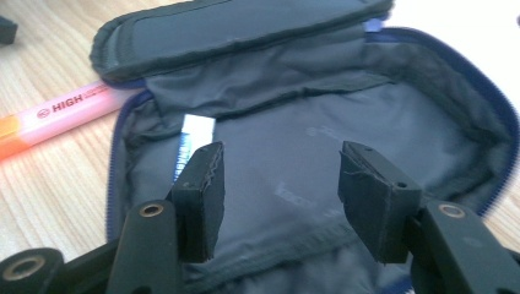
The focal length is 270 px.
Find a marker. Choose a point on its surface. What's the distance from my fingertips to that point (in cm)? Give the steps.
Where the fingertips would meet: at (280, 162), depth ≈ 11.2 cm
Marker: at (48, 119), depth ≈ 17.0 cm
Ahead = object depth − fingertip depth = 17.0 − 11.2 = 5.8 cm
Right of the fingertips ≈ -14.4 cm
Down from the fingertips ≈ -2.4 cm
Distance = √(ahead² + right² + down²) = √(5.8² + (-14.4)² + (-2.4)²) = 15.7 cm
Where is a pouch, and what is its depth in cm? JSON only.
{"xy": [308, 79], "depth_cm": 19.3}
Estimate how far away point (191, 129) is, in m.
0.154
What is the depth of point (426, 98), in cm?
18.0
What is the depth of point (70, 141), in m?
0.177
